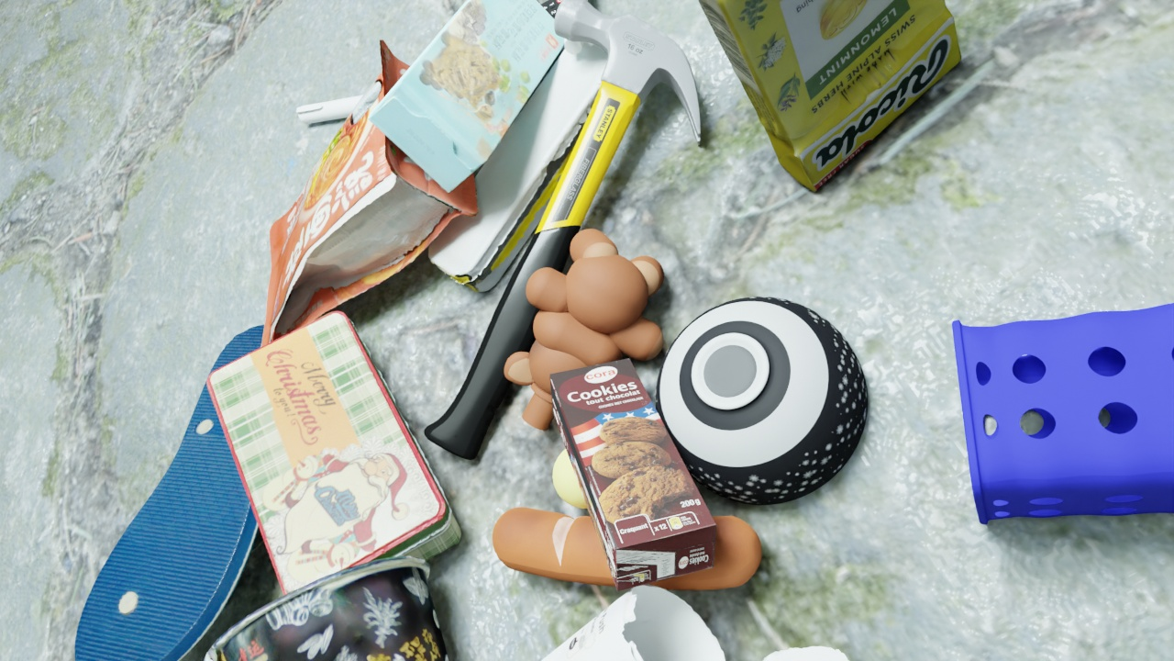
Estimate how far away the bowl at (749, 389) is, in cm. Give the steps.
Edges: (655, 398), (868, 398)
Actual size ≈ 11.9 cm
Size in the image = 868 - 655 = 213 px
Focal length ≈ 840 px
Depth = focal length · actual size / size in the image = 840 · 11.9 / 213 = 46.9 cm
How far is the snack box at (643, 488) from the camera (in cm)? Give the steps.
Edges: (597, 365), (673, 577)
Actual size ≈ 12.6 cm
Size in the image = √((673 - 597)² + (577 - 365)²) = 225 px
Depth = focal length · actual size / size in the image = 840 · 12.6 / 225 = 47.0 cm
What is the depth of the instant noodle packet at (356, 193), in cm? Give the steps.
Edges: (383, 41), (262, 344)
Actual size ≈ 26.2 cm
Size in the image = √((383 - 262)² + (344 - 41)²) = 326 px
Depth = focal length · actual size / size in the image = 840 · 26.2 / 326 = 67.5 cm
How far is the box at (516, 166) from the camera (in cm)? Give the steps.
Edges: (602, 48), (455, 281)
Actual size ≈ 20.5 cm
Size in the image = √((602 - 455)² + (281 - 48)²) = 275 px
Depth = focal length · actual size / size in the image = 840 · 20.5 / 275 = 62.6 cm
